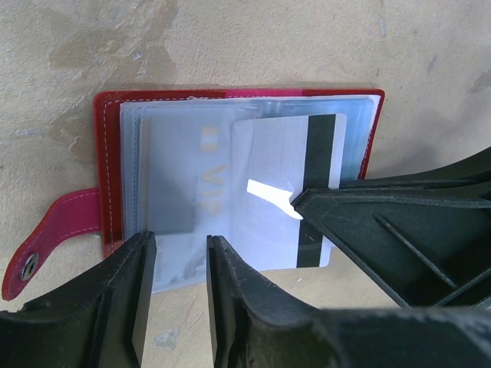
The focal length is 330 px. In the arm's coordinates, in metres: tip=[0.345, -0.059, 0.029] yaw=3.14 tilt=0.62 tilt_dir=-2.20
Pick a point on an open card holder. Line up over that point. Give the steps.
Open card holder: pixel (111, 153)
Where the gripper would land: (172, 231)
Gap right in the picture ≈ -0.025 m
Gap up in the picture ≈ 0.039 m
Picture right, in the arm's axes = (cos(yaw), sin(yaw)) = (cos(3.14), sin(3.14)) = (-1.000, 0.002)
Picture up, in the arm's axes = (-sin(yaw), cos(yaw)) = (-0.002, -1.000)
Move = gap right · picture right + gap up · picture up = -0.025 · (-1.000, 0.002) + 0.039 · (-0.002, -1.000) = (0.025, -0.039) m
New position = tip + move = (0.345, -0.059) + (0.025, -0.039) = (0.370, -0.098) m
Length of the move = √(0.025² + (-0.039)²) = 0.046 m
Lined up before the move (within 0.02 m)? 0.046 ≥ 0.02, so no
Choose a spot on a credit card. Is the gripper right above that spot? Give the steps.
Credit card: pixel (273, 153)
Where the gripper would land: (172, 231)
Gap right in the picture ≈ 0.050 m
Gap up in the picture ≈ 0.035 m
Picture right, in the arm's axes = (cos(yaw), sin(yaw)) = (cos(3.14), sin(3.14)) = (-1.000, 0.002)
Picture up, in the arm's axes = (-sin(yaw), cos(yaw)) = (-0.002, -1.000)
Move = gap right · picture right + gap up · picture up = 0.050 · (-1.000, 0.002) + 0.035 · (-0.002, -1.000) = (-0.050, -0.035) m
New position = tip + move = (0.345, -0.059) + (-0.050, -0.035) = (0.295, -0.094) m
Length of the move = √((-0.050)² + (-0.035)²) = 0.061 m
Lined up (within 0.02 m)? 0.061 ≥ 0.02, so no
